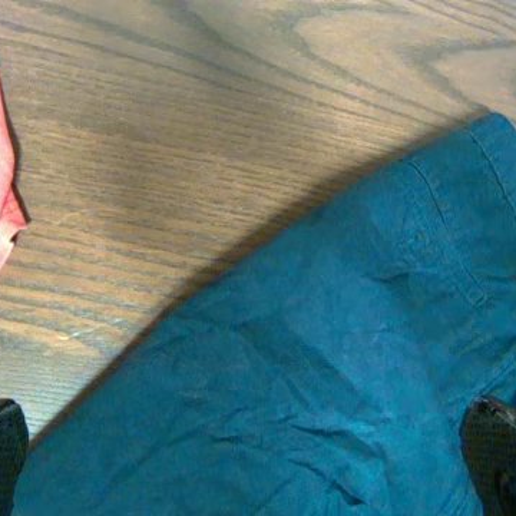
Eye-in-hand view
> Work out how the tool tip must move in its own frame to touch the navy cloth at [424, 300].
Right 12.8 centimeters, down 10.0 centimeters and forward 21.4 centimeters.
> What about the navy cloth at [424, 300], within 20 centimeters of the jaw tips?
No.
